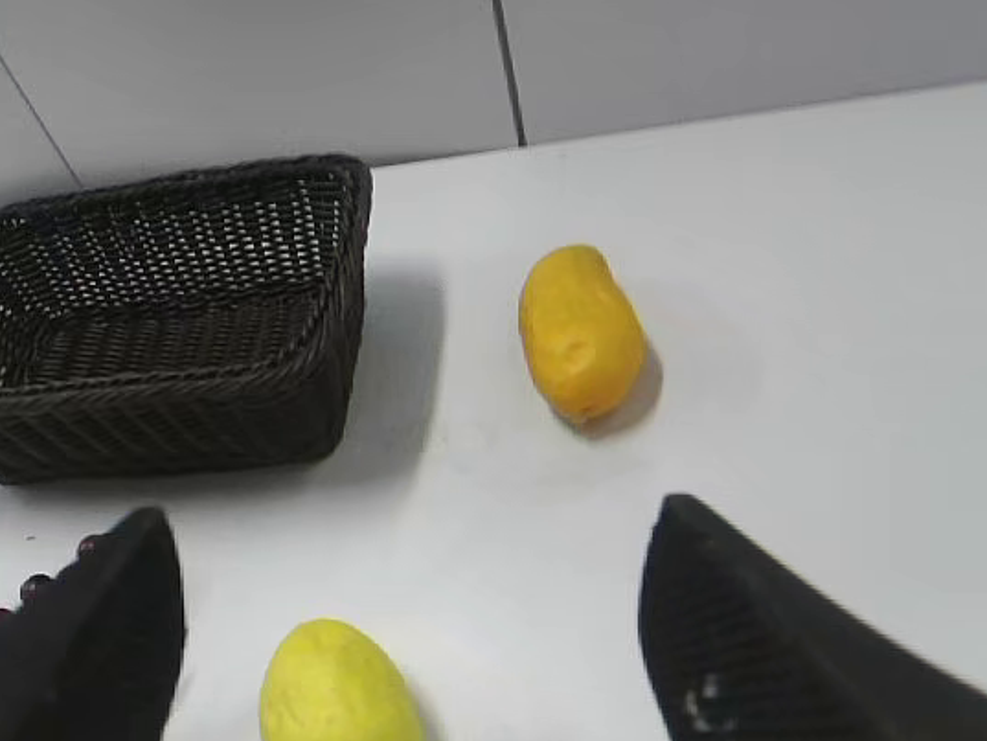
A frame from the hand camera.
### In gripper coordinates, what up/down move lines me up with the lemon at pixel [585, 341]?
down: 0.088 meters

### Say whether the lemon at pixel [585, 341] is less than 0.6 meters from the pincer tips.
yes

